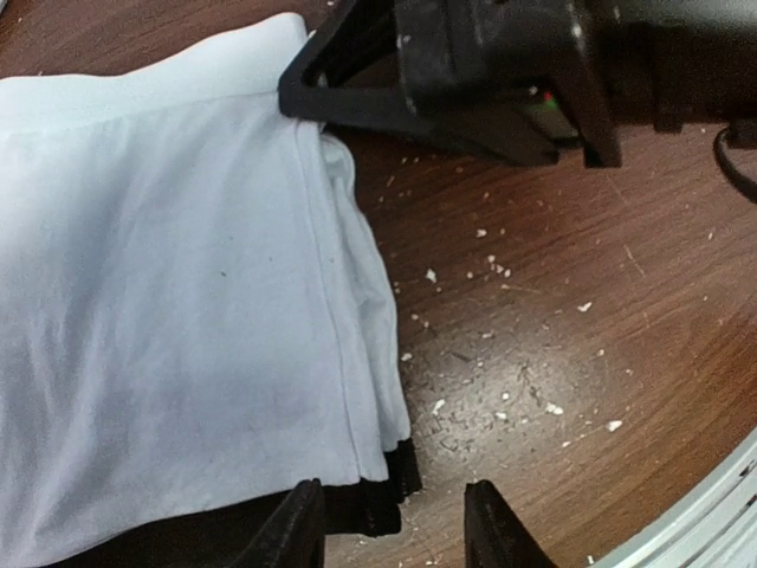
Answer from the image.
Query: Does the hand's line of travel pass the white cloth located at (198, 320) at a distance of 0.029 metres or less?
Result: No.
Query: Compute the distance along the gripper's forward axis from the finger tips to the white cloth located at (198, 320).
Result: About 0.043 metres.
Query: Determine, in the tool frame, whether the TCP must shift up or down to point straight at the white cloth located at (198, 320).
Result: Up.
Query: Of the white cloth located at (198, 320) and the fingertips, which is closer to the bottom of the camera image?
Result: The fingertips.
